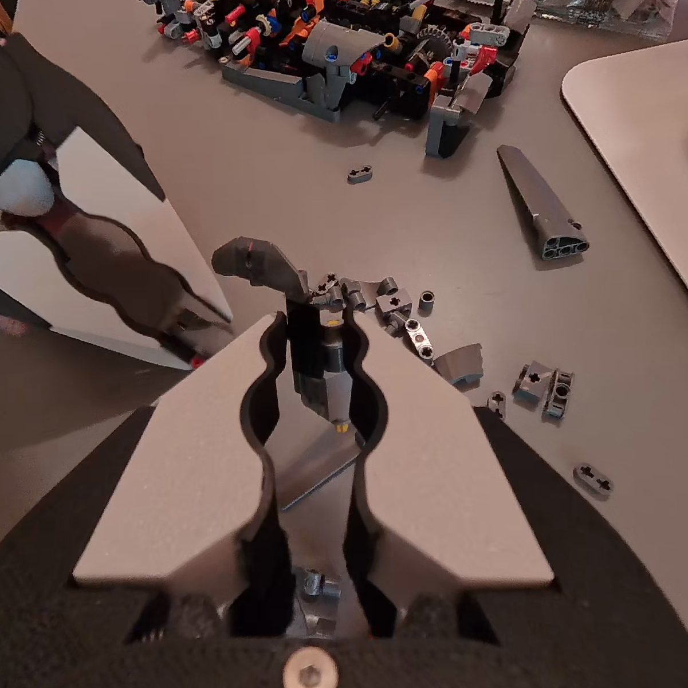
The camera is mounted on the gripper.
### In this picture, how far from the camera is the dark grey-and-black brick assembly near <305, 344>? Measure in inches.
5.7

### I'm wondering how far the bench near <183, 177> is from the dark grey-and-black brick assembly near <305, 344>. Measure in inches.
8.2

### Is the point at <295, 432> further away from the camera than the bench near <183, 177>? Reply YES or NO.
NO

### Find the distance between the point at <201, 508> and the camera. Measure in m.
0.070

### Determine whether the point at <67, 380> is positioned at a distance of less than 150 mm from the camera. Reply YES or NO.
NO

